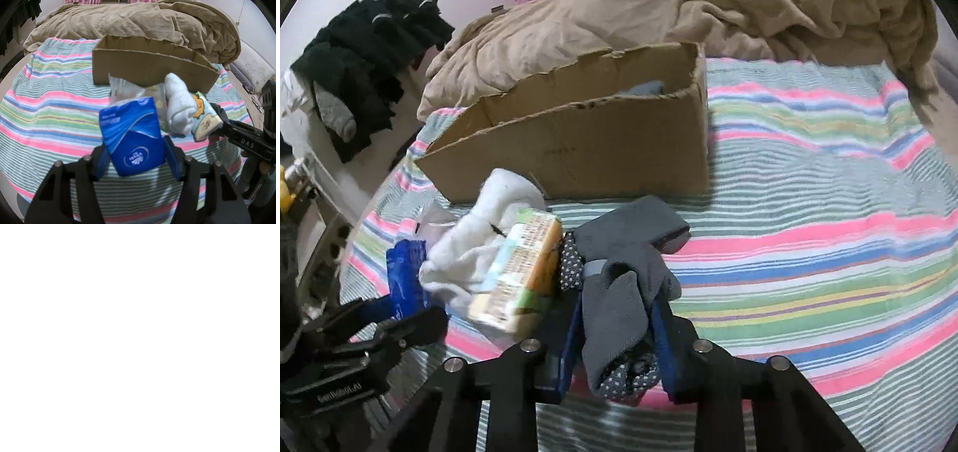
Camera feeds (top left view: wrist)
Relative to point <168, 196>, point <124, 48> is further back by 12.9 centimetres.
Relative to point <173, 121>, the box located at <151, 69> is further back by 3.6 centimetres.
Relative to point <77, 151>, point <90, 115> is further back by 3.1 centimetres.
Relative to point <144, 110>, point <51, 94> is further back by 3.2 centimetres.
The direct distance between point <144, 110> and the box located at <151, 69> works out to 9.0 centimetres.
